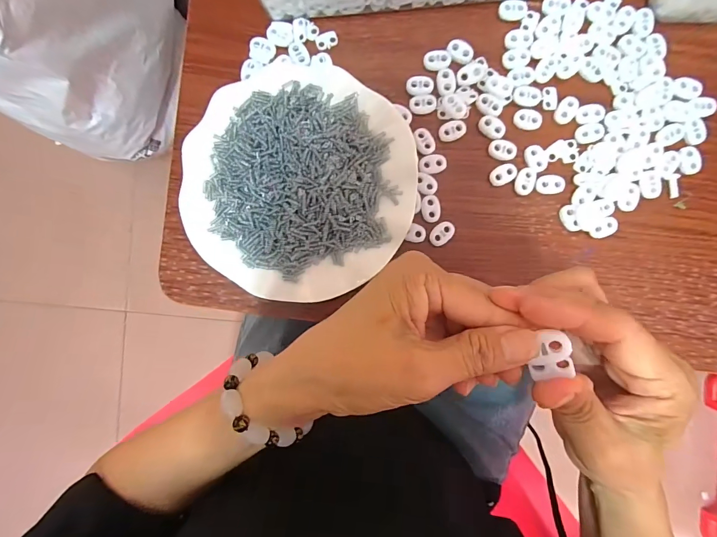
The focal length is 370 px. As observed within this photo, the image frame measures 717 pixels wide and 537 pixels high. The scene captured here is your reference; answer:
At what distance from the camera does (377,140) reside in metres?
0.297

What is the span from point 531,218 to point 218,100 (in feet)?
0.907

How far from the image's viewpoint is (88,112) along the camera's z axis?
56.6 centimetres

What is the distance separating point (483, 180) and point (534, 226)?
58 mm

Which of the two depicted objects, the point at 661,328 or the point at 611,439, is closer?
the point at 611,439

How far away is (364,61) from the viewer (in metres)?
0.319

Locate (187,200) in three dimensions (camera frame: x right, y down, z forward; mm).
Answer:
(-137, -55, 296)

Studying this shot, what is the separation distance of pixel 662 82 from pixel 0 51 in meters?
0.652

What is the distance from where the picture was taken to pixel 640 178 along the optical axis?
0.994 ft

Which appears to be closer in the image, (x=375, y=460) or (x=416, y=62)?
(x=416, y=62)

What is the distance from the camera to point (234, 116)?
0.981 feet

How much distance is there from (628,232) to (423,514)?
32.9 centimetres

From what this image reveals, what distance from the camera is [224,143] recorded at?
0.301 meters

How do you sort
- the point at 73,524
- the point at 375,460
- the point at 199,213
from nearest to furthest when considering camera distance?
the point at 73,524
the point at 199,213
the point at 375,460

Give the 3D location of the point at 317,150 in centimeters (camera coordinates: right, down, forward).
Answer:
(-3.3, -9.5, 29.7)

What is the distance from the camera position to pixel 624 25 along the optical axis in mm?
302

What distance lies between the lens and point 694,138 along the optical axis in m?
0.301

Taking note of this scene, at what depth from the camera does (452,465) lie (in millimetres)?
400

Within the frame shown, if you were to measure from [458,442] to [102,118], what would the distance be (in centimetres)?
70.1

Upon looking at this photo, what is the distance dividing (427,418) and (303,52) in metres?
0.386

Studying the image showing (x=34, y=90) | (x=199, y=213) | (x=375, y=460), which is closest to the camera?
(x=199, y=213)

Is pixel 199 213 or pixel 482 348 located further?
pixel 199 213

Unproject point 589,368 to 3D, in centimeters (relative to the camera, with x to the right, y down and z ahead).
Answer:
(13.0, 5.6, 20.9)
